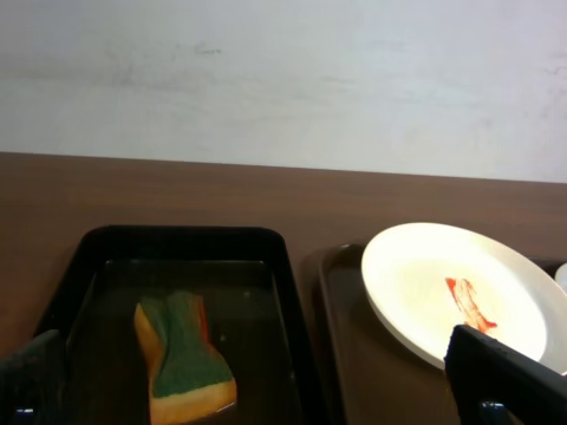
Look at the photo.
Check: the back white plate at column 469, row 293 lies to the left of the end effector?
No
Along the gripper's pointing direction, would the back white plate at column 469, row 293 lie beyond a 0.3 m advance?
No
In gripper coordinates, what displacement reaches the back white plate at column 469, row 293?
Right: 0.202 m, down: 0.159 m, forward: 0.227 m
